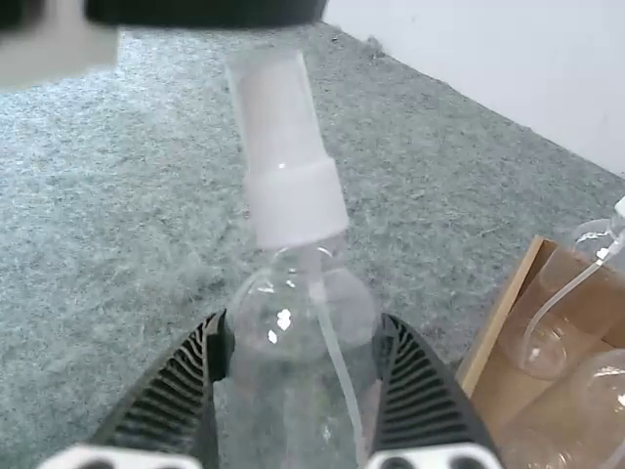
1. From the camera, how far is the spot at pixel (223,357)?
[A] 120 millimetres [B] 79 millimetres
[A]
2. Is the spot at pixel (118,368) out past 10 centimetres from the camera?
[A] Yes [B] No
[A]
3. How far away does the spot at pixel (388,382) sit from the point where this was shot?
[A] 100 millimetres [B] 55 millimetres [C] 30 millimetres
[A]
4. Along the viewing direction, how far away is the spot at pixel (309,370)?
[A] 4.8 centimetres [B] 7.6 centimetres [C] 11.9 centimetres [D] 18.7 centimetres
[C]
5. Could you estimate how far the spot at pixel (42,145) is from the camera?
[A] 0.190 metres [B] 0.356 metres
[B]
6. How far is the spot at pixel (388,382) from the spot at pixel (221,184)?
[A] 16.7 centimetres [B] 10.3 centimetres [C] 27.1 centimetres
[C]
